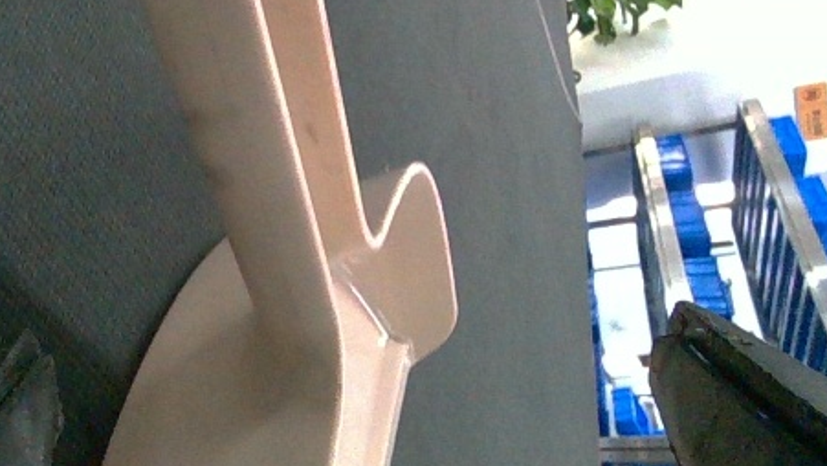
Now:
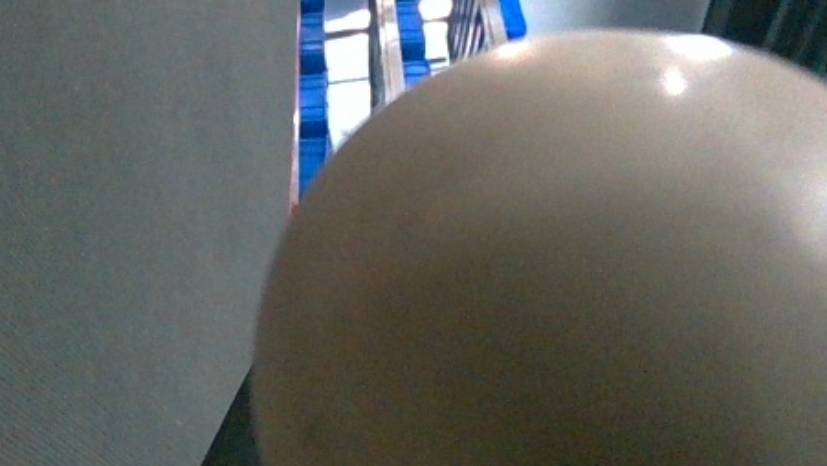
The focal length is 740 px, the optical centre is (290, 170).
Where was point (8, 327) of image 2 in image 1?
out of view
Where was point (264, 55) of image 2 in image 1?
[572, 360]
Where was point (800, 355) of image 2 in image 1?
out of view
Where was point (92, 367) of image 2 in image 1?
out of view
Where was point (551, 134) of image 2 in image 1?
out of view
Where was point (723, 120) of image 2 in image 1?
out of view
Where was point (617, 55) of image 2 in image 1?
out of view
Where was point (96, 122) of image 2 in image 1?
out of view
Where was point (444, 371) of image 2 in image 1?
out of view
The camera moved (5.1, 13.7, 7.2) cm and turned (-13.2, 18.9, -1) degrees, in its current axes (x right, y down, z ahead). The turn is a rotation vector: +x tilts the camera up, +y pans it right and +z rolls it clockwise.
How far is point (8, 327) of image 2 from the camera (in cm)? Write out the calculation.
In image 1: out of view, so can't triangulate
Depth by eye ≈ 25.9 cm
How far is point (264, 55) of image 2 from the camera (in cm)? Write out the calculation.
In image 1: (572, 360)
Lens distortion: small
Without the rotation = (572, 360) rotated by (13.2, -18.9, 1) degrees = (309, 180)
Disparity in y = 180 - 55 = 125 px
Pixels from centre = 180 - 170 = 10 px
Depth = (focal length * move down - pixels from centre * move ahead) / disparity = (740 * 13.7 - 10 * 7.2) / 125 = (10138 - 72) / 125 = 10066 / 125 = 80.5 cm
